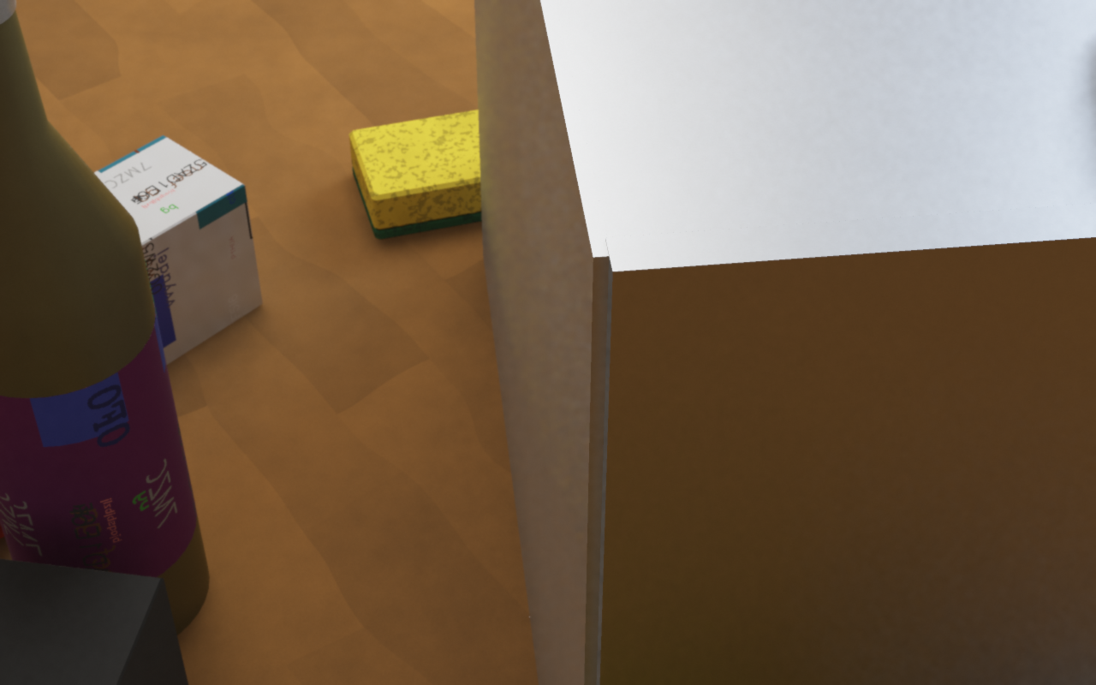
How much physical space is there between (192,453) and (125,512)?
139mm

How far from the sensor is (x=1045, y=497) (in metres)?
0.438

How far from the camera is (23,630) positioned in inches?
23.49

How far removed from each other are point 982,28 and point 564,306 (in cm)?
13.2

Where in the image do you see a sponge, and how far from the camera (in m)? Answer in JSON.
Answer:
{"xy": [419, 174], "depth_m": 0.902}

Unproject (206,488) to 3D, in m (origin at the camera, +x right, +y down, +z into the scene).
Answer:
(-0.155, 0.066, 0.773)

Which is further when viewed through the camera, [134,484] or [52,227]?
[134,484]

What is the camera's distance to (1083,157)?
40.3 centimetres

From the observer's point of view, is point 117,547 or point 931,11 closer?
point 931,11

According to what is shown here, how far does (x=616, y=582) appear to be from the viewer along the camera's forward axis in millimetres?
442

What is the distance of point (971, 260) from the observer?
38.1 centimetres

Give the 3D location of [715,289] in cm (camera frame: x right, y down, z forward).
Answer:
(3.7, -1.2, 37.8)

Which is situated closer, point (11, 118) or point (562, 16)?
point (562, 16)

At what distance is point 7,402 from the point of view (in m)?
0.603

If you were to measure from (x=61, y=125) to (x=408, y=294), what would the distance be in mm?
259

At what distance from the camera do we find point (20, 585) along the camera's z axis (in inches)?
24.09

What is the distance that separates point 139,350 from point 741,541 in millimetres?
273

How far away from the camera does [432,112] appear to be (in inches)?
39.19
